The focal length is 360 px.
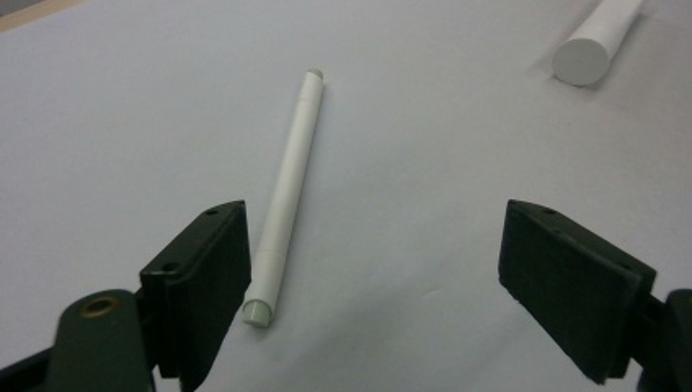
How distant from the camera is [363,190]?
0.176m

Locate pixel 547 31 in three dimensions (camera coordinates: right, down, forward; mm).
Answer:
(131, -107, 228)

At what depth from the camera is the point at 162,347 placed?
0.218 feet

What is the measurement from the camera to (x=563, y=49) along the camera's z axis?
0.625 ft

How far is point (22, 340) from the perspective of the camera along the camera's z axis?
151 millimetres

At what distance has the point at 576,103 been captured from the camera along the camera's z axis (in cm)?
19.2

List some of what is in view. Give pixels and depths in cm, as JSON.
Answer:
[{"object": "slim white pen", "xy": [284, 191], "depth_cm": 17.0}]

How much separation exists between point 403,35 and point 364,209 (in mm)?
141

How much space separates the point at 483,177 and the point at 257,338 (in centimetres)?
12.6

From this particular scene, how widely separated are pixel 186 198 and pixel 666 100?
10.18 inches

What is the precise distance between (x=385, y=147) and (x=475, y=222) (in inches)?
2.39

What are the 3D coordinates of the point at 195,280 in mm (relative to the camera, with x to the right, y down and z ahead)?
(-28, 16, 66)

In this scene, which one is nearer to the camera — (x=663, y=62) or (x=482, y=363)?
(x=482, y=363)

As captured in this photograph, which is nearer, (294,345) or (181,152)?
(294,345)

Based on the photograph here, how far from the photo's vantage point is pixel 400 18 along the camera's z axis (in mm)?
253

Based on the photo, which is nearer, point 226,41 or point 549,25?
point 549,25

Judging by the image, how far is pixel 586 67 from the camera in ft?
0.620

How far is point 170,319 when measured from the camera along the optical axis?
0.064 meters
